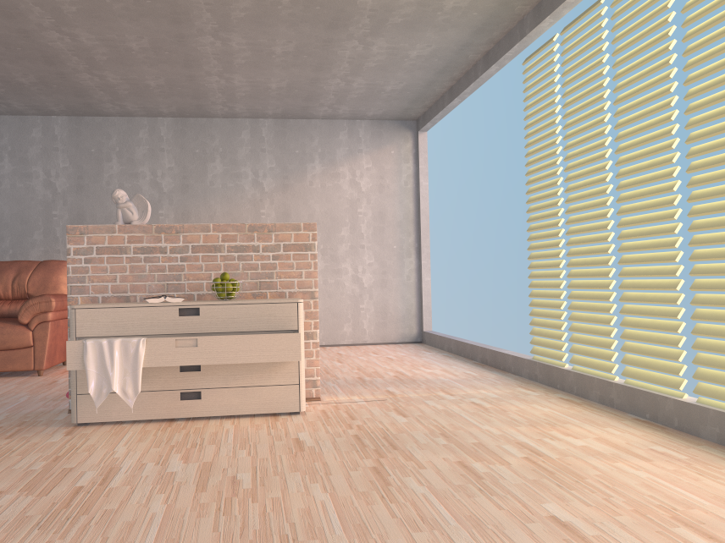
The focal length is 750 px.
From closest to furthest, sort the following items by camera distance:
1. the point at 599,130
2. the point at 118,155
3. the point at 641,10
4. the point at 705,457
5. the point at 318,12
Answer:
the point at 705,457
the point at 641,10
the point at 599,130
the point at 318,12
the point at 118,155

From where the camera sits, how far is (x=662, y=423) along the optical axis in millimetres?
3472

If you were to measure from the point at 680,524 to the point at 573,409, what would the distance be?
73.0 inches

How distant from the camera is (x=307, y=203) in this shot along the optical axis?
26.6 feet

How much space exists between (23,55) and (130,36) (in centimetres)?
100

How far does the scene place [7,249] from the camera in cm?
766

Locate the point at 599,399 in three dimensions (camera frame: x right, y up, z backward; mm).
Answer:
(1297, -703, -4102)

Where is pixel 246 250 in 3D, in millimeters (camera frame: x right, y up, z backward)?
(-675, 122, -4400)

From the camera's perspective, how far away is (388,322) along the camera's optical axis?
8.23 m

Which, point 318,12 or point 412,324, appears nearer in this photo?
point 318,12

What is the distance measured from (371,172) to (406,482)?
19.4ft

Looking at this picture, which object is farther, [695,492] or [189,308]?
[189,308]

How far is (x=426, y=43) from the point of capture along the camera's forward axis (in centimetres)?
560

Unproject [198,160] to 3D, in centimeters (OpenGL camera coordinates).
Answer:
(-173, 118, -796)

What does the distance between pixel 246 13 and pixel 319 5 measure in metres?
0.50

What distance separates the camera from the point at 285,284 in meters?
4.43

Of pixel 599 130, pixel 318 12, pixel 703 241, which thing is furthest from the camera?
pixel 318 12

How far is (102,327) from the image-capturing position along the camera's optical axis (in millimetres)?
3836

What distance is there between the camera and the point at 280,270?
4431 mm

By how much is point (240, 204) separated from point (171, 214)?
726 mm

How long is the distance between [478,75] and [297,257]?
2585 millimetres

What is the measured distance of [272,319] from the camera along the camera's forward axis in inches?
156

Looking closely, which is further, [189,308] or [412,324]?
[412,324]
